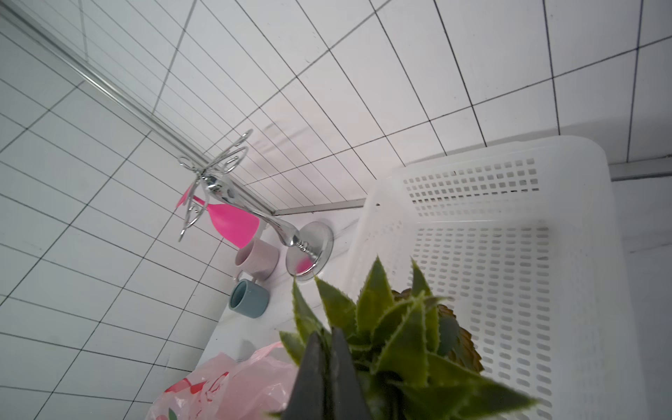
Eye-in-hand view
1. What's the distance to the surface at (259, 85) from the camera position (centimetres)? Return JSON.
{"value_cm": 42.8}
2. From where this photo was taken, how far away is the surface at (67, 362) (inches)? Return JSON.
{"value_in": 21.1}
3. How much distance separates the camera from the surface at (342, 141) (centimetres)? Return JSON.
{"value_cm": 45.4}
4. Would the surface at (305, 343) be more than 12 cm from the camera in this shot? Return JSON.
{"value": false}
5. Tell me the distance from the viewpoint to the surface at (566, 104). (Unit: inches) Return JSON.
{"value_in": 10.3}
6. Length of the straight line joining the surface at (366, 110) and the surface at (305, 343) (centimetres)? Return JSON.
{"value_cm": 35.5}
